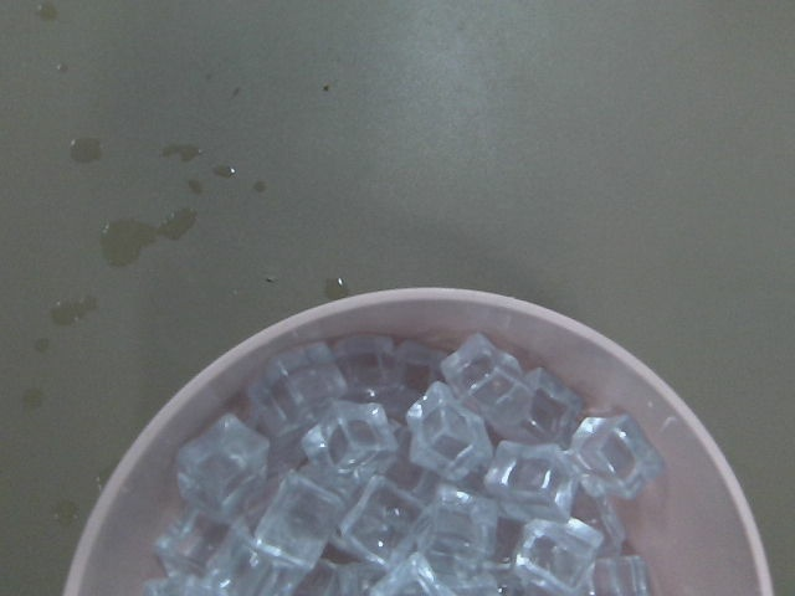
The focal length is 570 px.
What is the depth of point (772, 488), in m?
0.275
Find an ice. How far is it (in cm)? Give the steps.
Position in the image: (221, 466)
Edges: (189, 503), (254, 431)
Size in the image = sqrt((254 - 189)**2 + (503 - 431)**2) = 97 px
Physical size ~ 3.0 cm
Distance from the camera = focal length * physical size / size in the image = 570 * 3.0 / 97 = 17.6 cm
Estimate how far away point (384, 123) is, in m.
0.275
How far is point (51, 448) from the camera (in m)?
0.243
